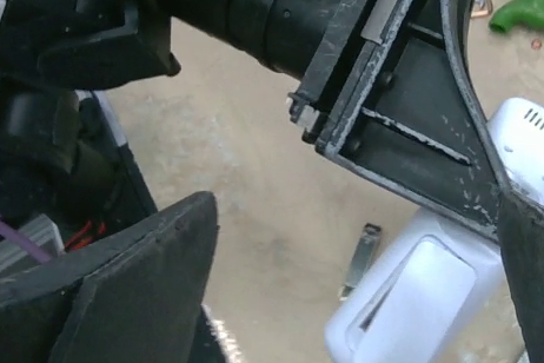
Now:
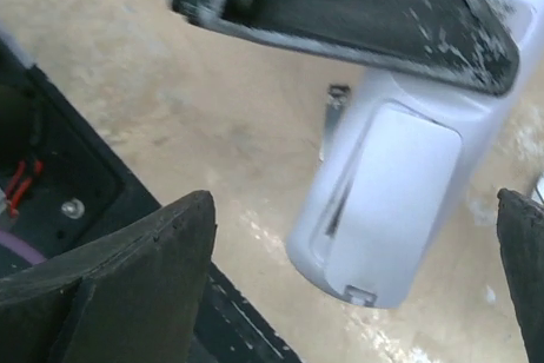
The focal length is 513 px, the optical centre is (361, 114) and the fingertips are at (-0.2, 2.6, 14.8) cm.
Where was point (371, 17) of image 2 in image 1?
[432, 176]
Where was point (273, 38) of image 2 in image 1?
[368, 174]
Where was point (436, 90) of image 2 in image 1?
[465, 236]
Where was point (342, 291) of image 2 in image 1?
out of view
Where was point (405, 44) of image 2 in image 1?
[451, 199]
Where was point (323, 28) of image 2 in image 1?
[399, 176]
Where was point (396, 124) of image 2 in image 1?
[432, 253]
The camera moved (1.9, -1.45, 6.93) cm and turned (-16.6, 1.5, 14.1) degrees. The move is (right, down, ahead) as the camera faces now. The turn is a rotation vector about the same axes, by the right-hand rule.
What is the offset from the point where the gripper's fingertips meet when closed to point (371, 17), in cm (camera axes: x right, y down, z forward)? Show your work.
Same point in image 1: (432, 176)
Lens distortion: small
Corrected for the turn = (432, 176) rotated by (16.6, -1.5, -14.1) degrees = (414, 10)
Parallax in x = 414 - 371 = 43 px
Pixels from centre = 414 - 361 = 53 px
Depth = (focal length * move right - pixels from centre * move ahead) / parallax = (513 * 1.9 - 53 * 6.93) / 43 = (974.7 - 367.29) / 43 = 607.41 / 43 = 14.1 cm
Right of the camera = (x - centre x) * depth / focal length = (371 - 361) * 14.1 / 513 = 0.3 cm
Down from the camera = (y - centre y) * depth / focal length = (17 - 114) * 14.1 / 513 = -2.7 cm
From the fingertips = (right, down, depth) - fingertips = (0.3, -2.7, 14.1) - (-0.2, 2.6, 14.8) = (0.5, -5.3, -0.7) cm
Would the fingertips close on that exact spot? no
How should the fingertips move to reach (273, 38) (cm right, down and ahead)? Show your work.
Same point in image 1: (368, 174)
Lens distortion: small
Corrected for the turn = (368, 174) rotated by (16.6, -1.5, -14.1) degrees = (351, 24)
Parallax in x = 351 - 273 = 78 px
Pixels from centre = 351 - 361 = -10 px
Depth = (focal length * move right - pixels from centre * move ahead) / parallax = (513 * 1.9 - (-10) * 6.93) / 78 = (974.7 - (-69.3)) / 78 = 1044 / 78 = 13.4 cm
Right of the camera = (x - centre x) * depth / focal length = (273 - 361) * 13.4 / 513 = -2.3 cm
Down from the camera = (y - centre y) * depth / focal length = (38 - 114) * 13.4 / 513 = -2.0 cm
From the fingertips = (right, down, depth) - fingertips = (-2.3, -2.0, 13.4) - (-0.2, 2.6, 14.8) = (-2.1, -4.6, -1.4) cm
Would the fingertips close on that exact spot? no
